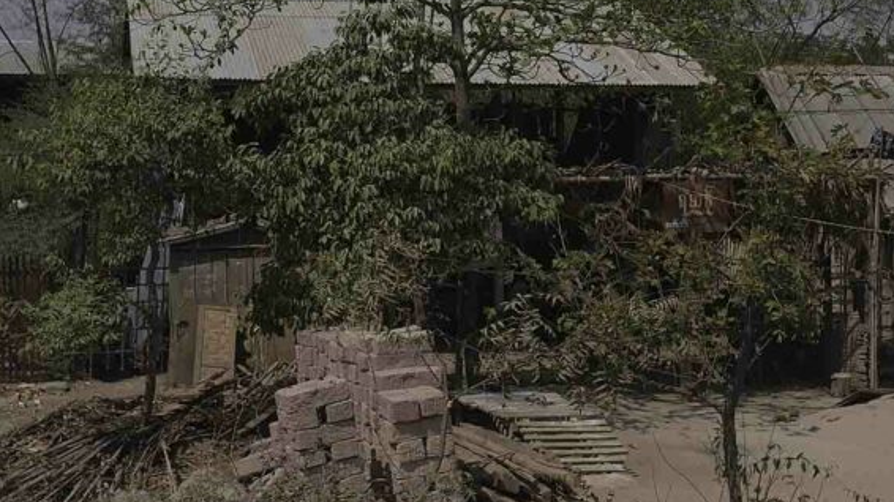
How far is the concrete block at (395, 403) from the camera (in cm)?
975.0
